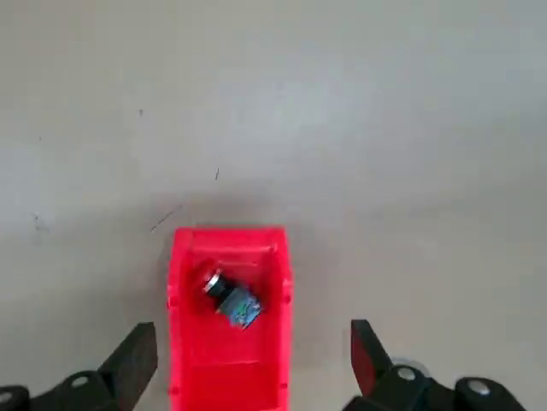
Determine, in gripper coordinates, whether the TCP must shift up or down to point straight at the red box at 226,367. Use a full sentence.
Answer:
In the gripper frame, the vertical direction toward the red box at 226,367 is down.
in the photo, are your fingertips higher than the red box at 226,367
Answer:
Yes.
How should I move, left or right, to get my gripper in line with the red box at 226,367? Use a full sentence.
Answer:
In this image, the red box at 226,367 sits on the gripper's left.
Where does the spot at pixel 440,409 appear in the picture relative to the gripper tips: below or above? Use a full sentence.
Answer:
In the picture, the spot at pixel 440,409 is below the gripper tips.
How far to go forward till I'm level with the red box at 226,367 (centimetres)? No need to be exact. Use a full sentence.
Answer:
The remaining forward travel before the fingers are even with the red box at 226,367 is 20 centimetres.
